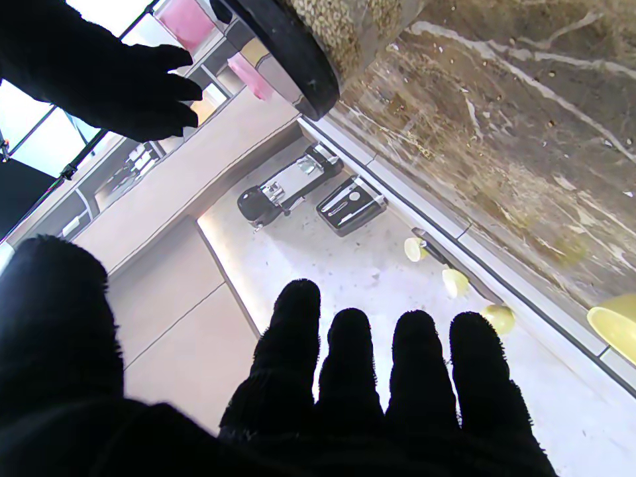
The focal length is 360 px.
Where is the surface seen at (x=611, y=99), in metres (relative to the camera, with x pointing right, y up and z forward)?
(0.123, 0.059, 0.148)

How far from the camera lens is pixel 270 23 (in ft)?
0.42

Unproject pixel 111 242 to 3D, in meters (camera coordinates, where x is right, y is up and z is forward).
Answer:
(-0.490, -0.011, 0.870)

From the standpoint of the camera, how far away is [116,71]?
0.26 m

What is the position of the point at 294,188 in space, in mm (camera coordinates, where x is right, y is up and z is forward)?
(-49, 106, 775)

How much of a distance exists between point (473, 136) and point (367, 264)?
34.8 centimetres

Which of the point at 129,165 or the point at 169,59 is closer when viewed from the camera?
the point at 169,59

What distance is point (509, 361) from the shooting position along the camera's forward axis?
465 mm

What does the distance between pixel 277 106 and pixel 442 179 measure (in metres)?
0.65

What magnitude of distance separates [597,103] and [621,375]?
1.391ft

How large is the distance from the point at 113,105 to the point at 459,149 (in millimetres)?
277

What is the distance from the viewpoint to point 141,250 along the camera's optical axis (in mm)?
832

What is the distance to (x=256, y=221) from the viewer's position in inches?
29.41

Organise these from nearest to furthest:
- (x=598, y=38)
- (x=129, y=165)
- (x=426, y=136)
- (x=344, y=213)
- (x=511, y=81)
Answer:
(x=598, y=38)
(x=511, y=81)
(x=426, y=136)
(x=344, y=213)
(x=129, y=165)

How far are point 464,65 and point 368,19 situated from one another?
3.74 inches

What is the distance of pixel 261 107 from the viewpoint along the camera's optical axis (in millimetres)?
972

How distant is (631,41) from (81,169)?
1183 mm

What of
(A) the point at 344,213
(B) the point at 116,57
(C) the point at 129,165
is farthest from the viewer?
(C) the point at 129,165

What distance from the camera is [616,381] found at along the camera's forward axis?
0.42m

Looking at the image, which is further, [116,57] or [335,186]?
[335,186]

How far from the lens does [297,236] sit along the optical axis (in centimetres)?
68.9

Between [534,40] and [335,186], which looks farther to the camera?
[335,186]

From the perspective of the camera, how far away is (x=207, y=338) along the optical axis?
2.247 feet
